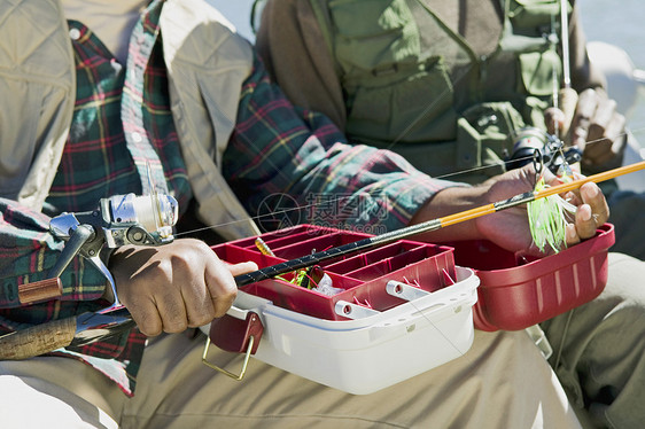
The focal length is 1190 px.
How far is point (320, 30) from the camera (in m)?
1.740
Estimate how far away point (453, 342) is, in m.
1.190
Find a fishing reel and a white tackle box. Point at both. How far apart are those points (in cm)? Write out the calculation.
Fishing reel: at (106, 235), depth ≈ 114.8 cm
White tackle box: at (367, 336), depth ≈ 111.7 cm
Difference across the image ≈ 26.8 cm
Depth difference = 114.8 - 111.7 = 3.1 cm
Straight-line distance = √(difference across the image² + depth difference²) = √(26.8² + 3.1²) = 27.0 cm
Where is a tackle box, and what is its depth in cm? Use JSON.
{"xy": [397, 303], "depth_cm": 116.9}
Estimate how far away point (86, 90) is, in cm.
147.7
